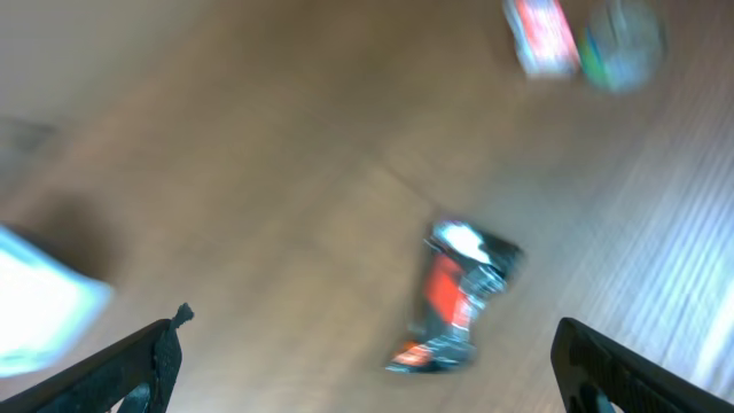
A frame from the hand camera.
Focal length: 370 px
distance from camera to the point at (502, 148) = 38 cm.
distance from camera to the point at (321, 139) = 40 cm.
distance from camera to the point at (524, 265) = 34 cm.
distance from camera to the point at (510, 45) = 43 cm.
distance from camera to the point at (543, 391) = 31 cm.
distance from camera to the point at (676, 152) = 37 cm.
